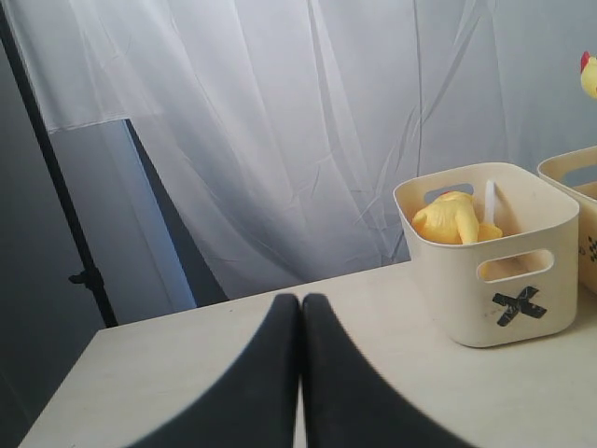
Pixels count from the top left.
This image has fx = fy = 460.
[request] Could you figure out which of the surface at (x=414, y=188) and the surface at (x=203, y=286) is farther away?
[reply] surface at (x=203, y=286)
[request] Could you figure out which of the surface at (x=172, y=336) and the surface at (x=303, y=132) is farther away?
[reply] surface at (x=303, y=132)
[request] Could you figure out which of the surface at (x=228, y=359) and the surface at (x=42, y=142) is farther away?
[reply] surface at (x=42, y=142)
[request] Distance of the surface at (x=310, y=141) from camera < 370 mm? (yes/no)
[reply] no
